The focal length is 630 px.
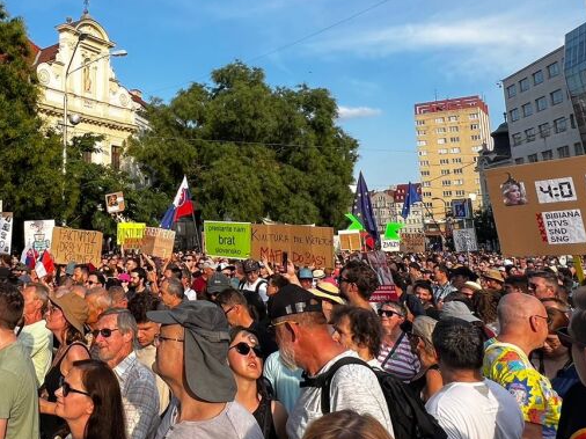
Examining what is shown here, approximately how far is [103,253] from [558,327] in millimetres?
27664

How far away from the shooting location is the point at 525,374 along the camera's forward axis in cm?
442

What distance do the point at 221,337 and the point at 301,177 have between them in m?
36.5

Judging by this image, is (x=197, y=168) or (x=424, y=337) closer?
(x=424, y=337)

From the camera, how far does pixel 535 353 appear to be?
6592mm

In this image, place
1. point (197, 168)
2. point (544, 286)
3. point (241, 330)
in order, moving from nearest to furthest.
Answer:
point (241, 330)
point (544, 286)
point (197, 168)

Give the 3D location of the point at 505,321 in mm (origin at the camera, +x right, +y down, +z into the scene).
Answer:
(1337, 643, 4820)

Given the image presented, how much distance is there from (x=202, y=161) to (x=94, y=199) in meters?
9.33

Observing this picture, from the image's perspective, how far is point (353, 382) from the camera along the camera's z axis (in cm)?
312

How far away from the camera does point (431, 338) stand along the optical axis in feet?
14.7

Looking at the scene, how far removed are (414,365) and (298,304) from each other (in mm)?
1635

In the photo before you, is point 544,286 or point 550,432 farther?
point 544,286

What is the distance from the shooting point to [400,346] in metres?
5.64

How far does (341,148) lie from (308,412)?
4103 centimetres

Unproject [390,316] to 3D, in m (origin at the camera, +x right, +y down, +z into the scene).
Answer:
(0.90, 0.95, 7.04)

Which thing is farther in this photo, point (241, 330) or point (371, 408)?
point (241, 330)

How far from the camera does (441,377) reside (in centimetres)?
421

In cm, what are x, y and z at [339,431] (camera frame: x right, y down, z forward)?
(12, 67, 224)

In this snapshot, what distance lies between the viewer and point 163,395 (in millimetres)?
4624

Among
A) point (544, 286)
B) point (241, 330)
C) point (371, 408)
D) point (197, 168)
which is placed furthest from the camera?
point (197, 168)

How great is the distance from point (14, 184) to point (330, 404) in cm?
2195

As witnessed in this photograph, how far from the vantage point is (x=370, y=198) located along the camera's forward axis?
52.3 ft

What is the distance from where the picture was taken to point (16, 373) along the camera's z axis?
344 centimetres
